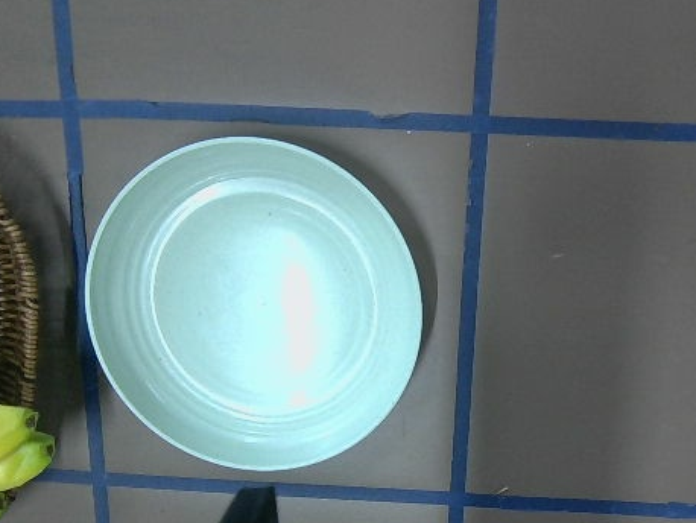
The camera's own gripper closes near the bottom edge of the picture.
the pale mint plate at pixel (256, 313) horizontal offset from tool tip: left: 5.1 inches
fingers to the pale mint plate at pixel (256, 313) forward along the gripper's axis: 10.7 inches
